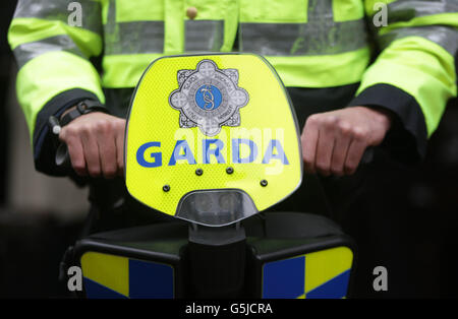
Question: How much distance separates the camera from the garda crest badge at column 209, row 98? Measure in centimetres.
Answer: 112.5 cm

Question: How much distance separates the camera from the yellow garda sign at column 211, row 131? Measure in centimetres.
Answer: 113.0 cm

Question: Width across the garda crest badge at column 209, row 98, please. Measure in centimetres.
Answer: 10.4 cm

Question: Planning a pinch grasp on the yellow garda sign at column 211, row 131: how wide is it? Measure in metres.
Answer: 0.233 m

